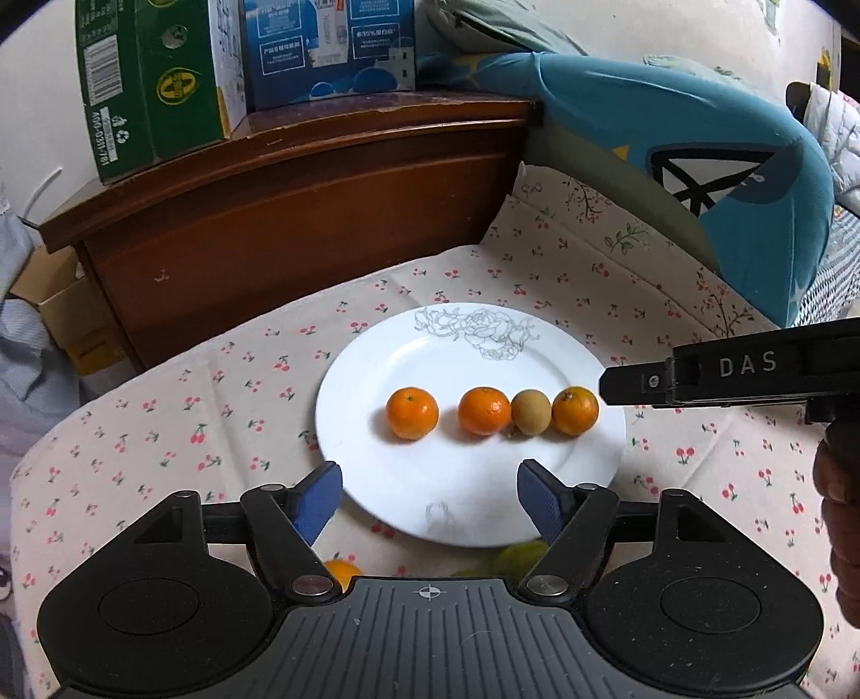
Depth-wise, the white plate or the green fruit at (518,556): which comes first?
Answer:
the green fruit
Give me the depth of the wooden headboard. Answer in centimetres.
Answer:
33.3 centimetres
For a two-finger grasp, how wide is the tan round fruit at (530,411)? Answer in centimetres.
Answer:
2.5 centimetres
For the log: distance between the white plate at (376,473) and the blue pillow at (699,177)? Answer in centimetres.
Answer:
31.3 centimetres
